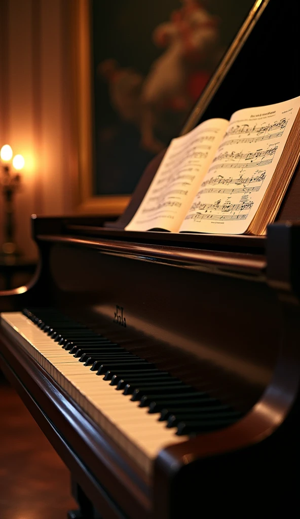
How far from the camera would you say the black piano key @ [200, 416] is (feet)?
approximately 3.5 feet
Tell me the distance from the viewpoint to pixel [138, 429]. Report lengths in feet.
approximately 3.5 feet
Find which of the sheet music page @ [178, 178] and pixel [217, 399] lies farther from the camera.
the sheet music page @ [178, 178]
